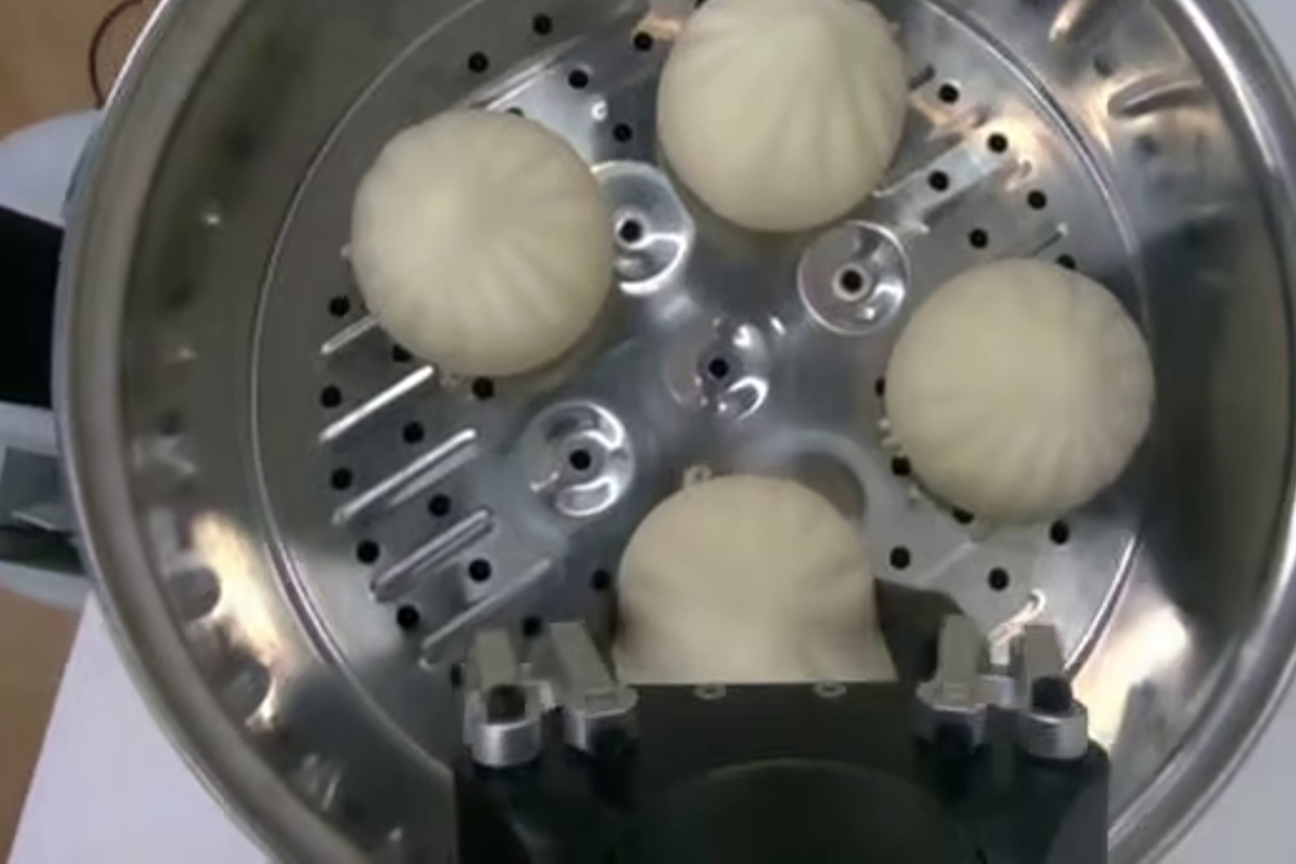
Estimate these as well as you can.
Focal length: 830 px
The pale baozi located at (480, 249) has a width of 69mm.
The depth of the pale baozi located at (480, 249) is 210mm.
